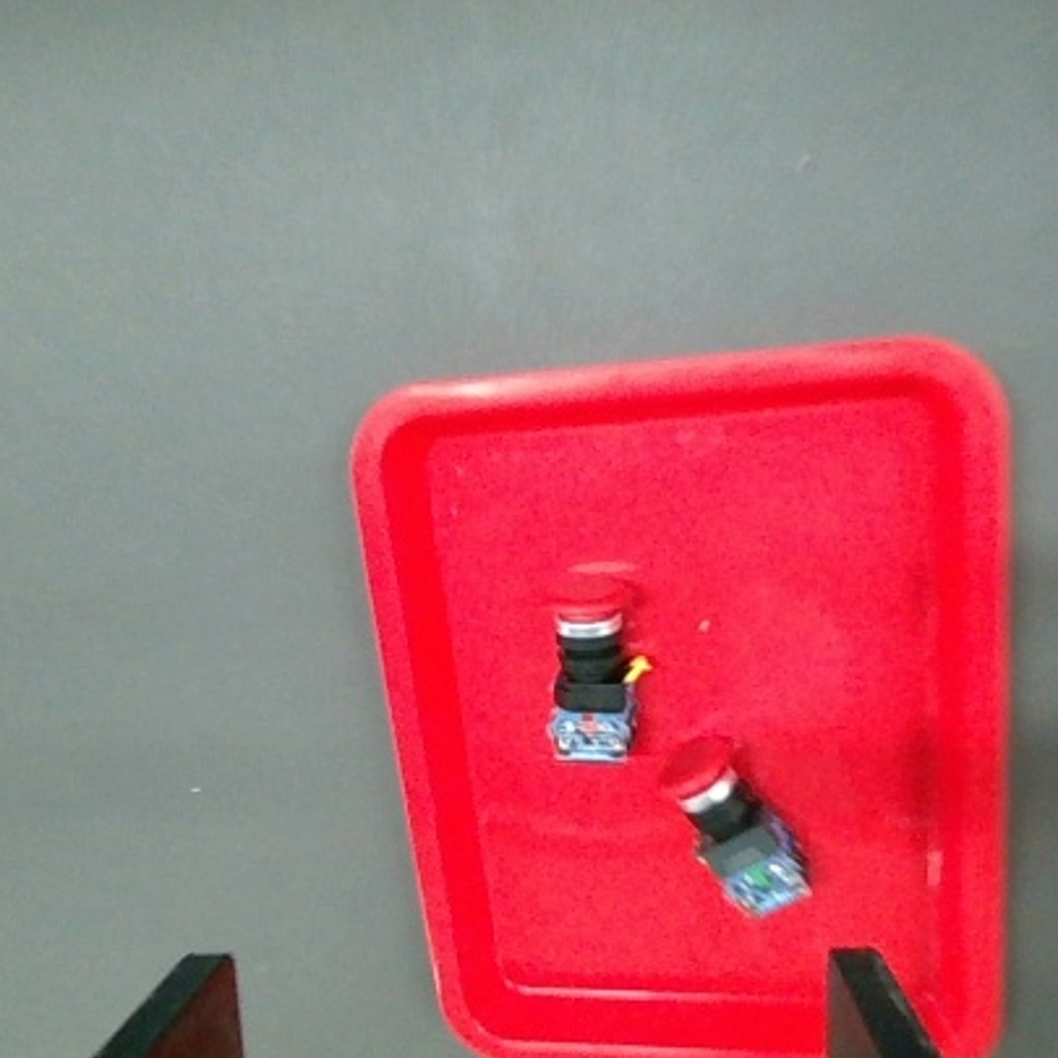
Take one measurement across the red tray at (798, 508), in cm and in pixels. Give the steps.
Physical size ≈ 26.9 cm
Edges: (398, 750), (1004, 692)
Size in pixels = sqrt((1004 - 398)^2 + (750 - 692)^2) = 609 px
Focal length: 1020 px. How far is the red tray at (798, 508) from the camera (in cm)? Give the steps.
Depth = focal length * physical size / size in pixels = 1020 * 26.9 / 609 = 45.1 cm
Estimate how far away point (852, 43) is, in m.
0.38
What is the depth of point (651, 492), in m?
0.44
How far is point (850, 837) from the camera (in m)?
0.47
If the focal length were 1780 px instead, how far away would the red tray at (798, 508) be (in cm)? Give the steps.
Depth = focal length * physical size / size in pixels = 1780 * 26.9 / 609 = 78.6 cm
